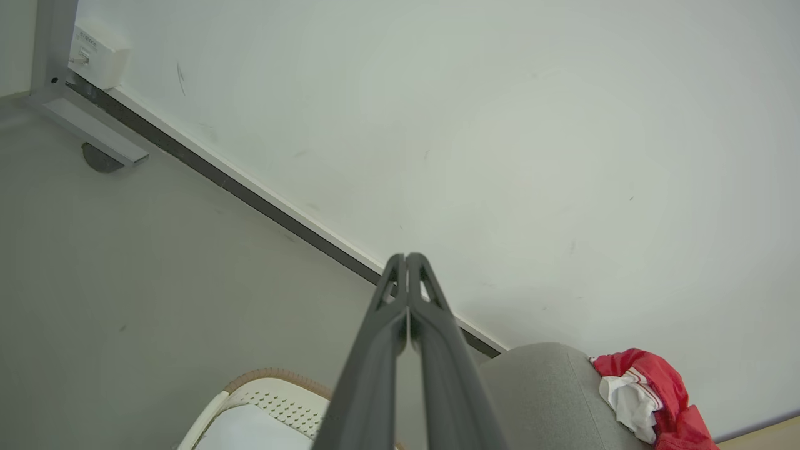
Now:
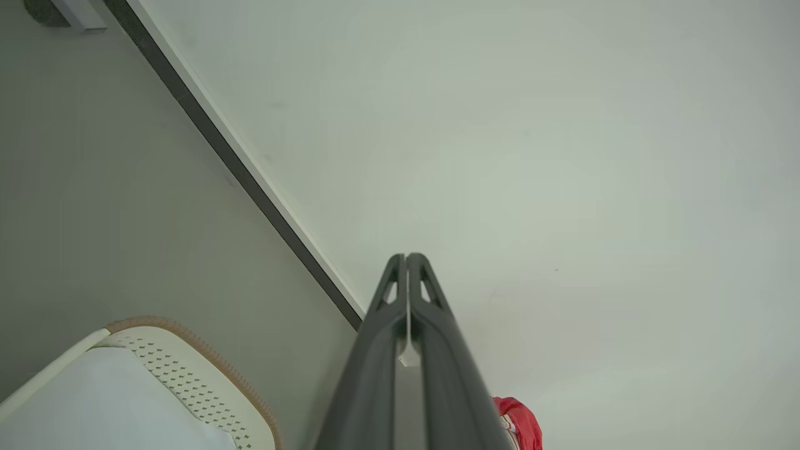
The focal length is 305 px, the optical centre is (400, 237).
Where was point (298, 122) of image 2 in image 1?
[321, 162]
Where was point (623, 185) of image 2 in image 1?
[669, 78]
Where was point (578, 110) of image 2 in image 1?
[581, 25]
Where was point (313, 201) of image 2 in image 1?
[362, 226]
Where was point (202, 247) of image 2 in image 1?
[285, 301]
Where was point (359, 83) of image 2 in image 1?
[358, 104]
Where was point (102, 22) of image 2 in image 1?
[144, 151]
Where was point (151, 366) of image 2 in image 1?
[275, 414]
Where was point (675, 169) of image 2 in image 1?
[722, 34]
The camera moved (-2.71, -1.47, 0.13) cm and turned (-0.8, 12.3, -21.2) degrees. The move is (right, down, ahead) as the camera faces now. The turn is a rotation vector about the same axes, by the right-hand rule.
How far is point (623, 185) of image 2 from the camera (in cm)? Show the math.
In image 1: (669, 78)
Lens distortion: too large to triangulate
Depth ≈ 62.8 cm
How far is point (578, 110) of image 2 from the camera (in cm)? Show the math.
In image 1: (581, 25)
Lens distortion: too large to triangulate
Depth ≈ 56.1 cm
